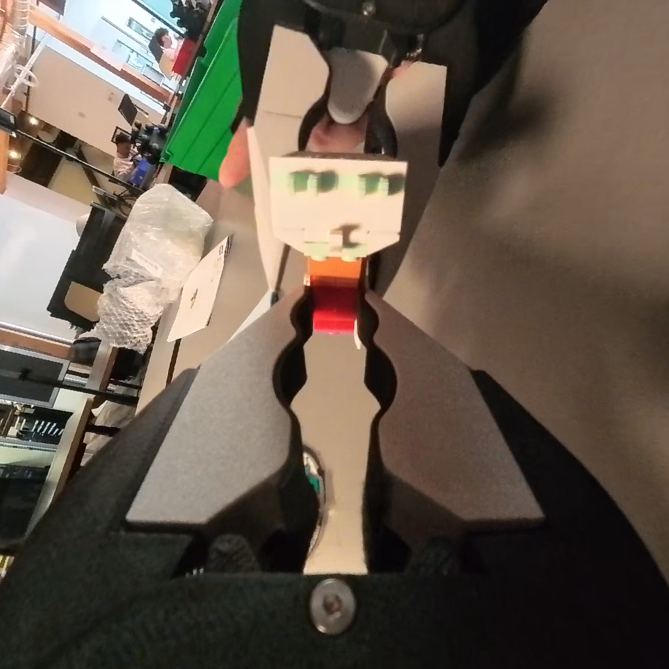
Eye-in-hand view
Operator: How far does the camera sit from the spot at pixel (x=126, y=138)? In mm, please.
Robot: Somewhere near 4663 millimeters.
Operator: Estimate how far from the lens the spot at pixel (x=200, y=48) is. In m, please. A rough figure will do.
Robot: 3.85 meters.
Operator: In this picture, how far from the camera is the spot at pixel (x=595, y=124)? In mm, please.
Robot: The camera is 158 millimeters from the spot at pixel (x=595, y=124).
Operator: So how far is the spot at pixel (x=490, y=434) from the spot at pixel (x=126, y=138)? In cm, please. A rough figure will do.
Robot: I get 569 centimeters.
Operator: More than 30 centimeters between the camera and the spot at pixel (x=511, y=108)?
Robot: no
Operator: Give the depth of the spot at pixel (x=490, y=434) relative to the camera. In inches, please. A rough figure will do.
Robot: The camera is 3 inches from the spot at pixel (x=490, y=434).
